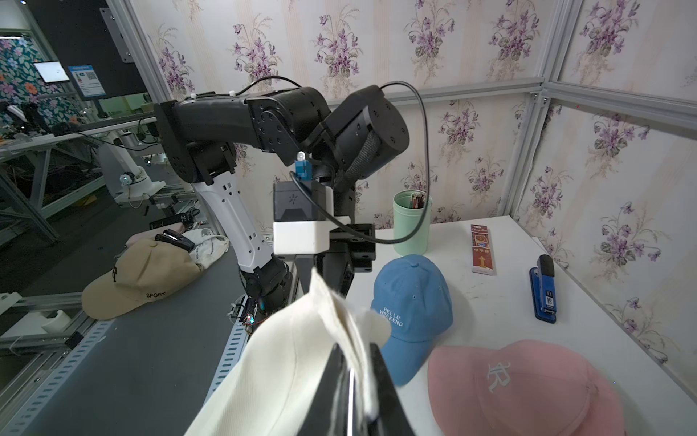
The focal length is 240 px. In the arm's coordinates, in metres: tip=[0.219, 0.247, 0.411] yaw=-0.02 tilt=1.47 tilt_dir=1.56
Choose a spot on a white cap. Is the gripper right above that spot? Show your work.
White cap: at (260, 402)
Where the gripper would land: (352, 356)
Gap right in the image ≈ -0.049 m
Gap up in the image ≈ 0.004 m
Image right, in the arm's axes = (cos(yaw), sin(yaw)) = (cos(-0.02), sin(-0.02)) = (1.000, -0.020)
Image up, in the arm's axes = (-sin(yaw), cos(yaw)) = (0.020, 1.000)
Move = gap right × image right + gap up × image up = -0.049 × (1.000, -0.020) + 0.004 × (0.020, 1.000) = (-0.049, 0.005) m
Goal = tip + move = (0.219, 0.247) + (-0.049, 0.005) = (0.170, 0.252) m
Distance to move = √((-0.049)² + 0.005²) = 0.049 m
Lined up (within 0.02 m)? 0.049 ≥ 0.02, so no
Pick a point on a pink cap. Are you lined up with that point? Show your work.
Pink cap: at (528, 388)
Where the gripper would land: (352, 356)
Gap right in the image ≈ 0.233 m
Gap up in the image ≈ 0.124 m, ignoring height (the point only appears below the landing spot because of the viewpoint)
Image right, in the arm's axes = (cos(yaw), sin(yaw)) = (cos(-0.02), sin(-0.02)) = (1.000, -0.020)
Image up, in the arm's axes = (-sin(yaw), cos(yaw)) = (0.020, 1.000)
Move = gap right × image right + gap up × image up = 0.233 × (1.000, -0.020) + 0.124 × (0.020, 1.000) = (0.235, 0.119) m
Goal = tip + move = (0.219, 0.247) + (0.235, 0.119) = (0.454, 0.366) m
Distance to move = √(0.235² + 0.119²) = 0.263 m
Lined up (within 0.02 m)? 0.263 ≥ 0.02, so no
